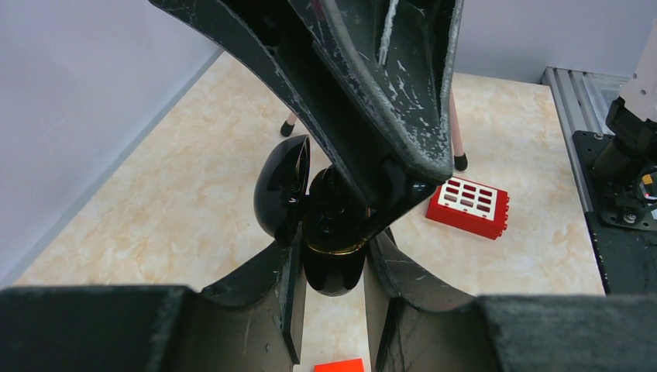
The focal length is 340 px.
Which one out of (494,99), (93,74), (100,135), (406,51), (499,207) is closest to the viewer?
(406,51)

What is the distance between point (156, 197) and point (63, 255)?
0.132 metres

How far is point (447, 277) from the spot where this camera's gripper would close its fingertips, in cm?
31.7

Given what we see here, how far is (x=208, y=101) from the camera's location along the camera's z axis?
0.642m

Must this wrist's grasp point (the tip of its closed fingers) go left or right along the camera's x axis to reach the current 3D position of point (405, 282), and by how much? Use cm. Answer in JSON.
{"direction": "right", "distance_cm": 1.7}

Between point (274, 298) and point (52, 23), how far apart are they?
1.832 ft

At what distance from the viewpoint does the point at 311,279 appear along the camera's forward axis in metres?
0.116

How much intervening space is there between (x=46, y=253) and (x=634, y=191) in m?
0.822

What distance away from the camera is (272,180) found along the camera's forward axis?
108 mm

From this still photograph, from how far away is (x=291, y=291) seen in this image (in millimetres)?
87

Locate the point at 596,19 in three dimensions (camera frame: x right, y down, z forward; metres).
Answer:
(0.502, -0.318, 0.634)

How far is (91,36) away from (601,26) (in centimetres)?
89.3

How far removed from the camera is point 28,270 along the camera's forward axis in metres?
0.418

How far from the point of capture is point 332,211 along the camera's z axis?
0.113m

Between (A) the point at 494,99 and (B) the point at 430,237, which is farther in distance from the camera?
(A) the point at 494,99

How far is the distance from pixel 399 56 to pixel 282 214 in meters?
0.059

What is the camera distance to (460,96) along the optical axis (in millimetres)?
657

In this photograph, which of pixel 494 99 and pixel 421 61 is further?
pixel 494 99

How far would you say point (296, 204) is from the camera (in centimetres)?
10.8

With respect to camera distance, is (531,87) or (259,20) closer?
(259,20)

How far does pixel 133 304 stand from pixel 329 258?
0.078 m

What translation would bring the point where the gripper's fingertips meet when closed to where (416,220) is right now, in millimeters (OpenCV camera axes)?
(116, 29, 321)

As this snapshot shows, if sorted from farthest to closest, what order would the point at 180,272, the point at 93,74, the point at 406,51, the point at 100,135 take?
the point at 100,135
the point at 93,74
the point at 180,272
the point at 406,51

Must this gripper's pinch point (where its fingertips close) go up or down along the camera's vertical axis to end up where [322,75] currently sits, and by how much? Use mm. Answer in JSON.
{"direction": "up", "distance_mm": 53}

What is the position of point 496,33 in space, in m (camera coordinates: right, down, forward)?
(0.339, -0.319, 0.694)

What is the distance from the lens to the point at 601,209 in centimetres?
47.2

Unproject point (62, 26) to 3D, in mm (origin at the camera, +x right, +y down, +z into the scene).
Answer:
(-364, -213, 444)
